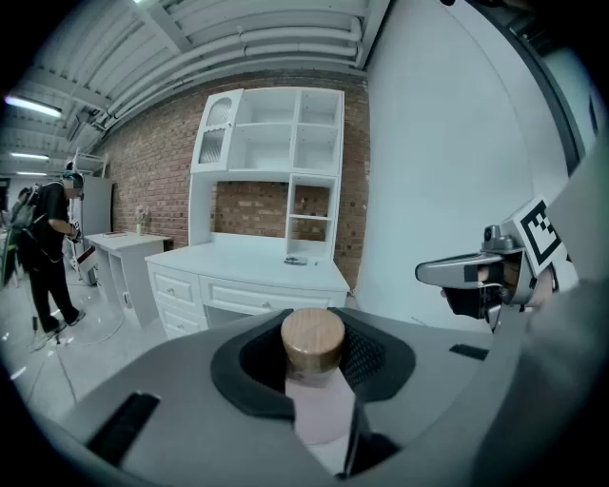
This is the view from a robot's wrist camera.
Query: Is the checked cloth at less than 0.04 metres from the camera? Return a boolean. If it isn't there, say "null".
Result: null
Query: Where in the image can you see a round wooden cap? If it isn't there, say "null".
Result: x=312, y=340
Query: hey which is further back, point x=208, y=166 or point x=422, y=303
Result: Point x=208, y=166.
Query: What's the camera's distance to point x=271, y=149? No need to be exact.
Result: 0.99 metres.
